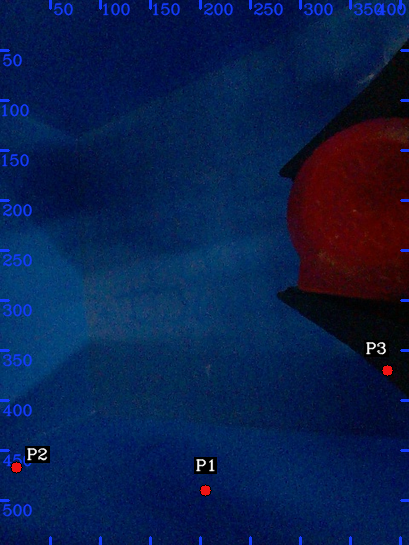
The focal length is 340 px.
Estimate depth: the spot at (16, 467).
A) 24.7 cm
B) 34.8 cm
A
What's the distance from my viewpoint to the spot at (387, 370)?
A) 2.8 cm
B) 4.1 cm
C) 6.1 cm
C
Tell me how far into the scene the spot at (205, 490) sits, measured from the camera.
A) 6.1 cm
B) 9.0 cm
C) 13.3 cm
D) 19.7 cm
D
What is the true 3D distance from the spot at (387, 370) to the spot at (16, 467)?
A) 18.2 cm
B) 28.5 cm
B
